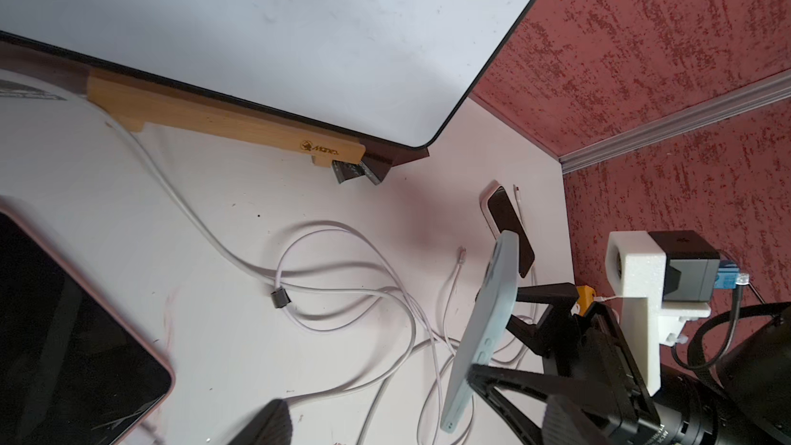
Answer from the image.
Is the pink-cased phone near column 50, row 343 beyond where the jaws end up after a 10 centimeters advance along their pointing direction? nope
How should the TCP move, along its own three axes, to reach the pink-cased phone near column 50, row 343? 22.0 centimeters to the left, 5.6 centimeters down, 8.1 centimeters forward
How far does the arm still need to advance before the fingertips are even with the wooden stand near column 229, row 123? 18.5 centimeters
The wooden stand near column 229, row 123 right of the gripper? nope
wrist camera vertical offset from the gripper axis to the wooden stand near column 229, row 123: 4.5 centimeters up
